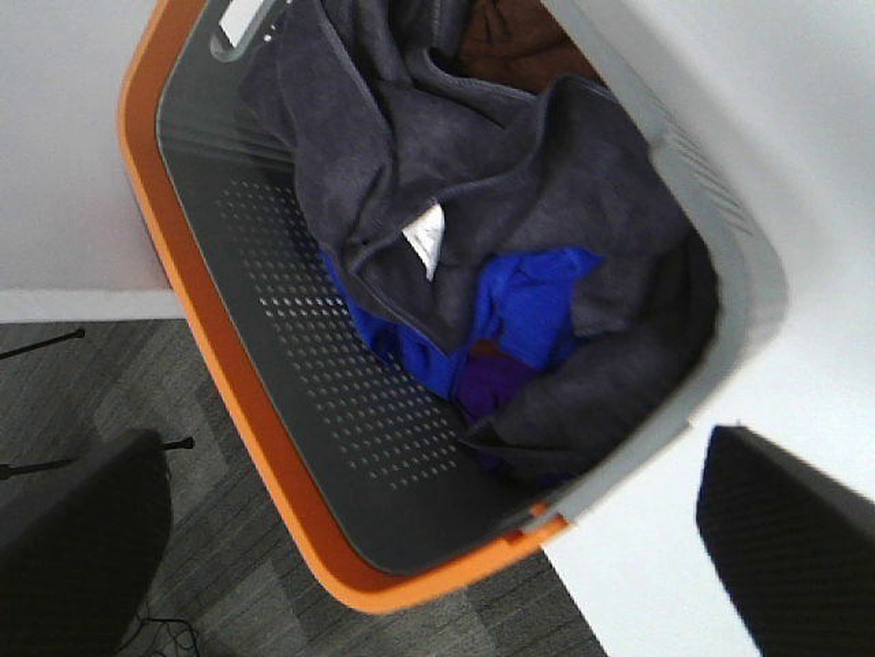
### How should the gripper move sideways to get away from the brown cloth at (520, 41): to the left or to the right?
Left

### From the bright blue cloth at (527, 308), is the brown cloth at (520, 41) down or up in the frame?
Up

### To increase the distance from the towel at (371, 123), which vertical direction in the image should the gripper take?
Down

